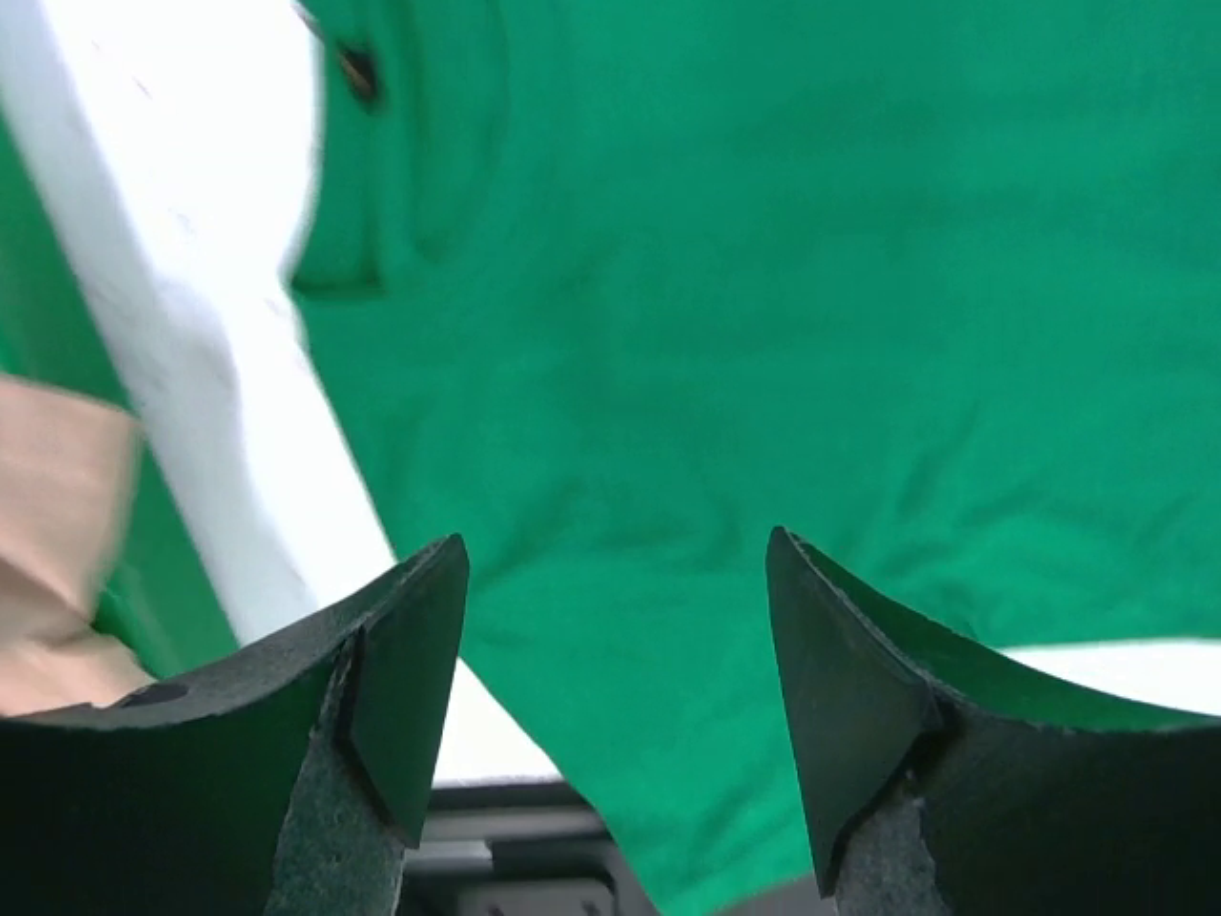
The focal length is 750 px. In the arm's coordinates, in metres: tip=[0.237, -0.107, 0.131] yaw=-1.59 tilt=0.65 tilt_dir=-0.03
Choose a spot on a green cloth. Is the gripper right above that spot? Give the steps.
Green cloth: pixel (676, 277)
Spot straight below the gripper: (614, 439)
Error right in the picture ≈ 0.021 m
Error up in the picture ≈ 0.055 m
Picture right, in the arm's axes = (cos(yaw), sin(yaw)) = (cos(-1.59), sin(-1.59)) = (-0.019, -1.000)
Picture up, in the arm's axes = (-sin(yaw), cos(yaw)) = (1.000, -0.019)
Move = error right · picture right + error up · picture up = 0.021 · (-0.019, -1.000) + 0.055 · (1.000, -0.019) = (0.055, -0.022) m
Target = tip + move = (0.237, -0.107) + (0.055, -0.022) = (0.292, -0.129) m
Length of the move = √(0.055² + (-0.022)²) = 0.059 m
Lined up (within 0.02 m)? 0.059 ≥ 0.02, so no
